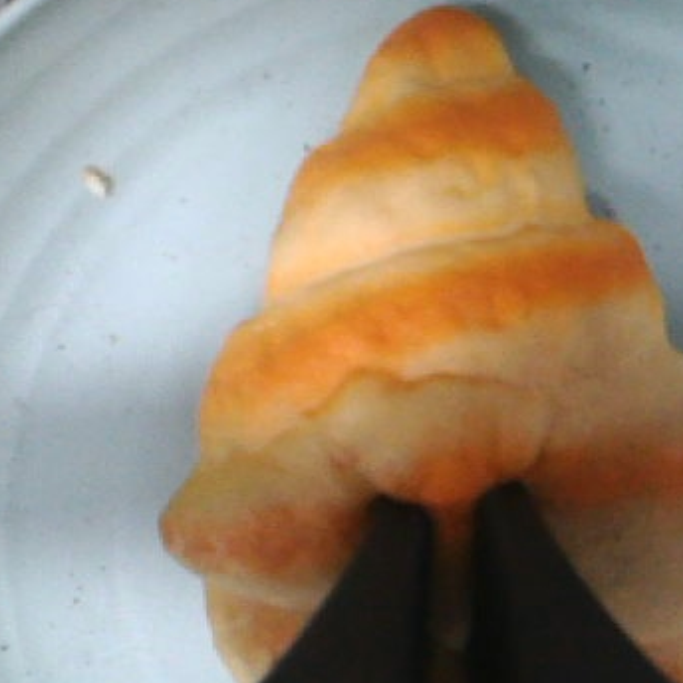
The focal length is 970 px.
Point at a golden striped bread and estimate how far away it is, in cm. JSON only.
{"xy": [457, 338], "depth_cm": 12.1}
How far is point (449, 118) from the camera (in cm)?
13.3
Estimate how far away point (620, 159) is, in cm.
16.6
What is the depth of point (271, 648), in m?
0.124
